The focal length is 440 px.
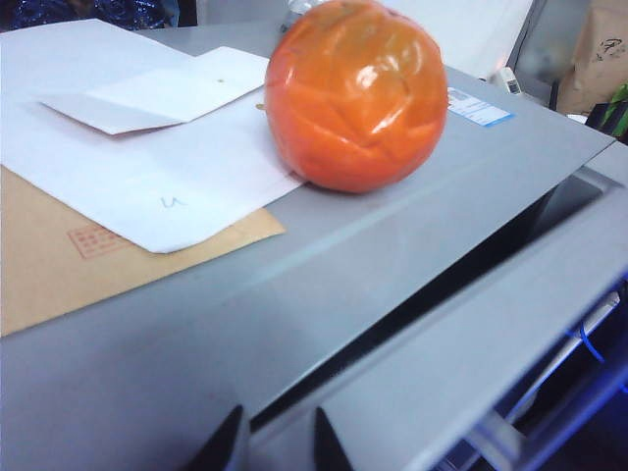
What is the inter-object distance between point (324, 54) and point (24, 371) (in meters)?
0.13

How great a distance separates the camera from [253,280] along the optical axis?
149 mm

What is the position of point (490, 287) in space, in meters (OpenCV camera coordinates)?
(0.062, 0.019, 0.164)

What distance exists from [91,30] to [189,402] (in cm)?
27.6

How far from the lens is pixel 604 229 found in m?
0.21

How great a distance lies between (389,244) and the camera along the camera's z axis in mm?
178

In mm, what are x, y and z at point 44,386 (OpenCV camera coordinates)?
(-68, 36, 109)

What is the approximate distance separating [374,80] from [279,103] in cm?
3.8

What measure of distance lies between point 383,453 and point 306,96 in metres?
0.12

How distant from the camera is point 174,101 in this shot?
23.3 cm

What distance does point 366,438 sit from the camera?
0.11 m

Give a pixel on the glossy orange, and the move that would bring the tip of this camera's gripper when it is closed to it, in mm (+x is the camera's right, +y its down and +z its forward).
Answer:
(355, 93), offset (21, -87, 60)

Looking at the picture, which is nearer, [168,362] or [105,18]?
[168,362]

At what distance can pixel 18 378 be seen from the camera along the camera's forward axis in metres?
0.11

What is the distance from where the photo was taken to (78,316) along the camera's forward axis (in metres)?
0.13

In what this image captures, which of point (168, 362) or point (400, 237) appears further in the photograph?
point (400, 237)

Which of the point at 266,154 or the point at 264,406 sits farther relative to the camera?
the point at 266,154

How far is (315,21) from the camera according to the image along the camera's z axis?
0.17 m
